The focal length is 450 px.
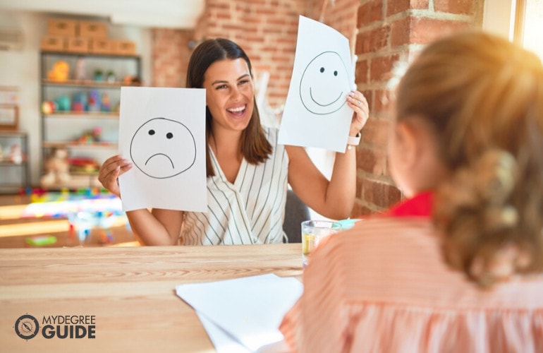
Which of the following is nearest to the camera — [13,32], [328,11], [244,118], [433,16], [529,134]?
[529,134]

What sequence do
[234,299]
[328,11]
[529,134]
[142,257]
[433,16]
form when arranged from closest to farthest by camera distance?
[529,134]
[234,299]
[142,257]
[433,16]
[328,11]

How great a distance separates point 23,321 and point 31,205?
4.32m

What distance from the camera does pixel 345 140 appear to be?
1.18 meters

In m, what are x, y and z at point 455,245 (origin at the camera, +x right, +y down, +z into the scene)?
(0.16, 0.06, 0.39)

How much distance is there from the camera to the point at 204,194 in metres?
1.15

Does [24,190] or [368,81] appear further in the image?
[24,190]

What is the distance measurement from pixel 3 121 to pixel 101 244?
3.71 metres

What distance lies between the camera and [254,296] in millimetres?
834

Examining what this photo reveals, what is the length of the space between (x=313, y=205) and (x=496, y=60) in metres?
1.19

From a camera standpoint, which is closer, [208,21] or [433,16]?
[433,16]

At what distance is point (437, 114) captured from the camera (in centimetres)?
43

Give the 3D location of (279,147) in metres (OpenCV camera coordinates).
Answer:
(0.03, -0.10, 1.61)

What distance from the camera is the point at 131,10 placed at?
560 cm

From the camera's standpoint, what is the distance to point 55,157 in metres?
6.07

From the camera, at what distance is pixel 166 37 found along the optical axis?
20.7 ft

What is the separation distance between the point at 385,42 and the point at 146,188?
797 millimetres

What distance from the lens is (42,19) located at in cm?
606

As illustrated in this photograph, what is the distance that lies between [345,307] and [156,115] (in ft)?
2.63

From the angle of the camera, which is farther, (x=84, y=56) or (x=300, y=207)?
(x=84, y=56)

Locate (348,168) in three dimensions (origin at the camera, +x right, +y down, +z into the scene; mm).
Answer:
(231, -24, 1372)

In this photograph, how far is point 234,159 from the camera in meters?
1.59

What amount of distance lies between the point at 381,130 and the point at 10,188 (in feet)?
19.8
